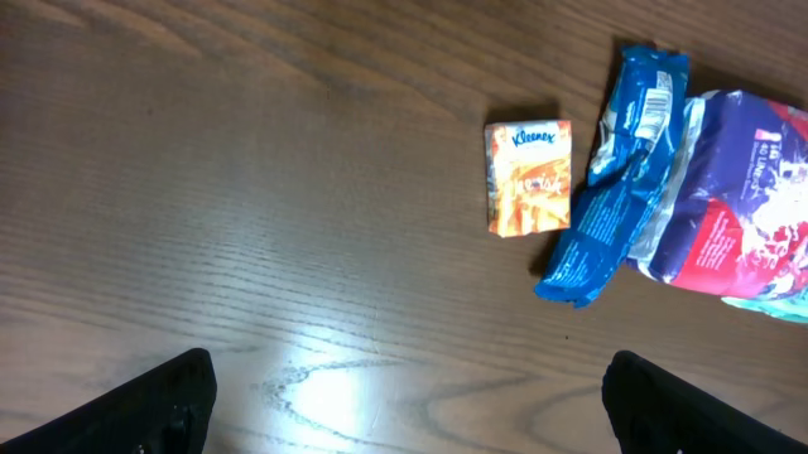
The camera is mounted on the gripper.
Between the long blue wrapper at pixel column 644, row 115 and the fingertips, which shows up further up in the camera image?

the long blue wrapper at pixel column 644, row 115

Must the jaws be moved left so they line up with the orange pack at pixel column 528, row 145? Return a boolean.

false

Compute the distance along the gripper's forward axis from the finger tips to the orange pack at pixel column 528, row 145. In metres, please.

0.185 metres

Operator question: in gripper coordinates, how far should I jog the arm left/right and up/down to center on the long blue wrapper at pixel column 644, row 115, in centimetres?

right by 15.7 centimetres and up by 2.1 centimetres

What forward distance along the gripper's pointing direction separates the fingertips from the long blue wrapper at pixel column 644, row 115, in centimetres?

20.3 centimetres

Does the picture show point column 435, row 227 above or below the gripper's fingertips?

above

